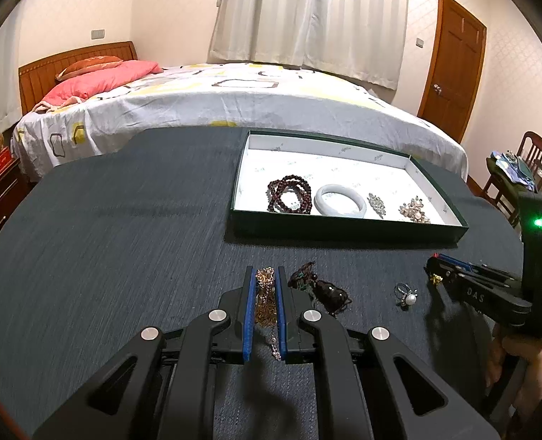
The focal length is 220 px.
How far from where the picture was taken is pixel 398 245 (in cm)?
23.3

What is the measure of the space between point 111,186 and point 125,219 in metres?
0.091

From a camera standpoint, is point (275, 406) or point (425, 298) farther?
point (425, 298)

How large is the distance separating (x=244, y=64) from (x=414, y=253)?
1775mm

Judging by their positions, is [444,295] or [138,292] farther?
[444,295]

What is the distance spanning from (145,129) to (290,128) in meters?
0.391

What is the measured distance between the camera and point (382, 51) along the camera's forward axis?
1286 millimetres

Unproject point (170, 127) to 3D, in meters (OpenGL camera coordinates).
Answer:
(-0.261, 0.243, -0.497)

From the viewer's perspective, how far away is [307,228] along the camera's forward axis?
212 mm

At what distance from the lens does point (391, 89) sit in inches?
60.61

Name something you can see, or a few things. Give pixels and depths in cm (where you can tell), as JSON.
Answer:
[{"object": "bunched gold chain", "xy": [265, 295]}, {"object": "brown pendant", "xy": [319, 290], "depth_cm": 17.7}, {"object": "pearl", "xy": [409, 298], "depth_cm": 16.7}]

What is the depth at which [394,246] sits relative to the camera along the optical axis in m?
0.232

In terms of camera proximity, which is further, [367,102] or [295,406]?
[367,102]

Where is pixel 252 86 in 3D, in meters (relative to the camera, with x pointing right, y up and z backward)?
(-0.055, 0.410, -0.583)

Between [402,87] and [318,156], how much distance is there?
2027 mm

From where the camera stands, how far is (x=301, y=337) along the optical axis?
7.0 centimetres

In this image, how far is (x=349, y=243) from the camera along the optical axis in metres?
0.228

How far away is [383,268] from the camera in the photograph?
0.679 feet
